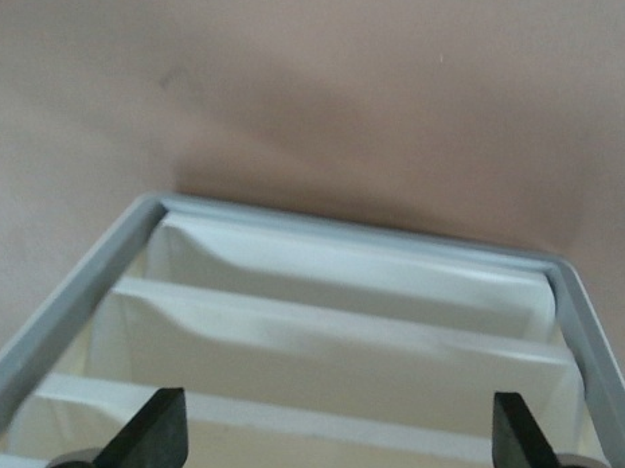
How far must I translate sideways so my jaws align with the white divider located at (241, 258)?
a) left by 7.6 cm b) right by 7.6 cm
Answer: a
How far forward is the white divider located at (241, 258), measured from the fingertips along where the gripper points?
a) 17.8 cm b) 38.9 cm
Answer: a
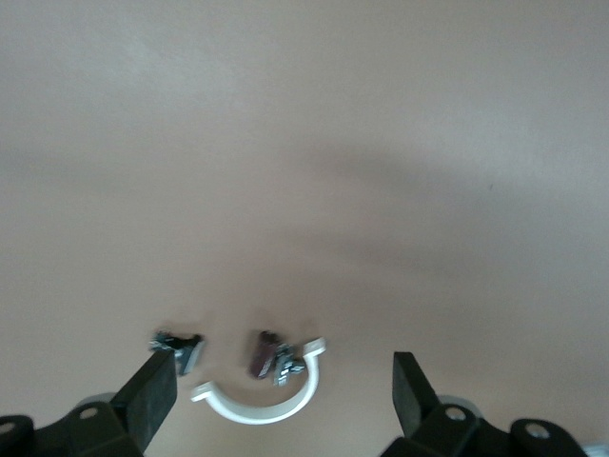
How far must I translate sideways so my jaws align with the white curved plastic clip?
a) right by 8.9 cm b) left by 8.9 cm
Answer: b
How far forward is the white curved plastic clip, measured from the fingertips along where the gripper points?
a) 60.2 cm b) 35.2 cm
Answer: b
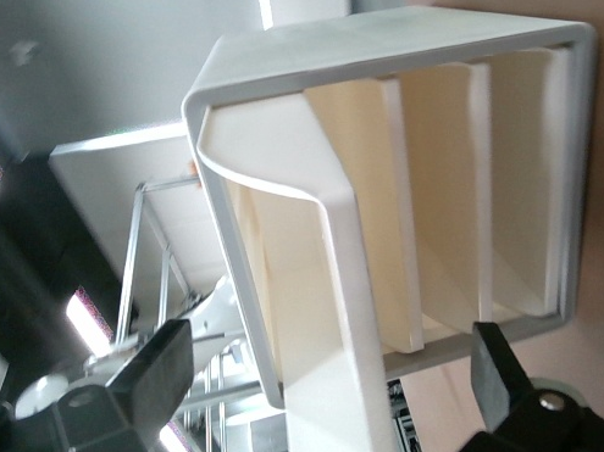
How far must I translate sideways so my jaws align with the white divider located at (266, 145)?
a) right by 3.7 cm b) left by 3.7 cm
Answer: b
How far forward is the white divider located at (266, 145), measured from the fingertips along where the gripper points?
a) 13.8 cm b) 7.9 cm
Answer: b
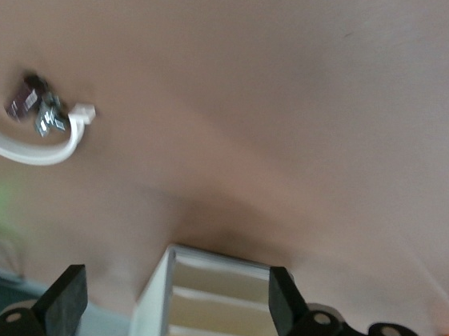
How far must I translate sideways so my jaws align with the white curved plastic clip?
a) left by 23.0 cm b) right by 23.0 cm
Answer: a
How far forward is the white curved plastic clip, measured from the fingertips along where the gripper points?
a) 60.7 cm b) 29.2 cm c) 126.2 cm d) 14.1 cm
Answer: b
